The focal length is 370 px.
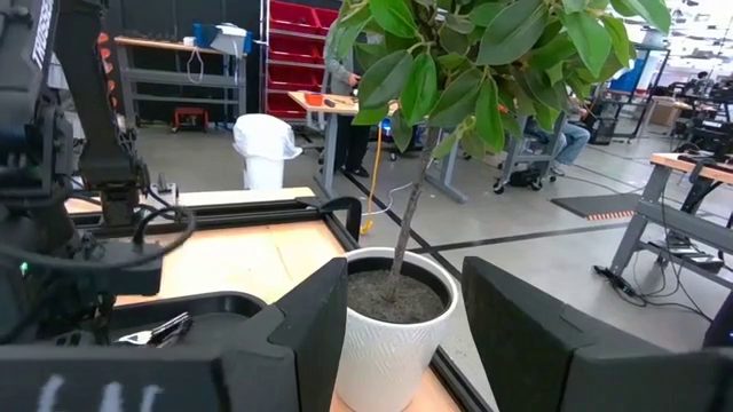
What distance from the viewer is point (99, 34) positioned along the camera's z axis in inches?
18.18

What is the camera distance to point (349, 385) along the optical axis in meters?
0.364

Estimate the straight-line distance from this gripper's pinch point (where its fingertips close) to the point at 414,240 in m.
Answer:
2.486

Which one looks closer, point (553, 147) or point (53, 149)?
point (53, 149)

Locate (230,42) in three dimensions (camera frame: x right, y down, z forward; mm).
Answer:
(-1418, -1714, 3799)

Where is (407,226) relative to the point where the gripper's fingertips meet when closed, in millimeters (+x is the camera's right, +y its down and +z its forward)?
(26, -2, 238)

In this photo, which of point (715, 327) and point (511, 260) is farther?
point (511, 260)

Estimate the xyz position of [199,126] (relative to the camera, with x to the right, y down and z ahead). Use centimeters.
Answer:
(-195.1, -95.3, 427.3)

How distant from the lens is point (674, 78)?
187.09 inches

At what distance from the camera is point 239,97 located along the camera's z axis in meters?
4.228

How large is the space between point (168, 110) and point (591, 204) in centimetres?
453.3

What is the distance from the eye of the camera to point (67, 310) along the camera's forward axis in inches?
11.60

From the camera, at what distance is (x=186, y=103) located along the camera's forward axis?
4.135m

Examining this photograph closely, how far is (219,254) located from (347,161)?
9.645ft

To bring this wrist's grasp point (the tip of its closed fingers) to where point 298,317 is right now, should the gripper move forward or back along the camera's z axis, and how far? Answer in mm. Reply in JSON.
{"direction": "back", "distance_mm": 42}

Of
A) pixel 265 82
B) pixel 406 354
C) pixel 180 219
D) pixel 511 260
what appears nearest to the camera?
pixel 406 354

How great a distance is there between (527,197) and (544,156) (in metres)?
0.446

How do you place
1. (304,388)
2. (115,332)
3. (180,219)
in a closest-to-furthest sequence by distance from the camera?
(304,388) → (115,332) → (180,219)

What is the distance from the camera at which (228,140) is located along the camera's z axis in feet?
13.549

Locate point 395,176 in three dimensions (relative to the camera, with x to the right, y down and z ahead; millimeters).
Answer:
(285, -326, 3809)

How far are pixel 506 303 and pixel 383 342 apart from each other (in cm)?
25.7

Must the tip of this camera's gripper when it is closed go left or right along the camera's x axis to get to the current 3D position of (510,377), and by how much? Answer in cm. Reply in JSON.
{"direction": "right", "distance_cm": 1.9}

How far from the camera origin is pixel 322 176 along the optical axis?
125.01 inches

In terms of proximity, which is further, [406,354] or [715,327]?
[715,327]

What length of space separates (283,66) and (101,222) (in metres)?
4.249

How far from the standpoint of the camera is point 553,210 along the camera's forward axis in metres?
3.369

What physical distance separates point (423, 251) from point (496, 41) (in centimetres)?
230.7
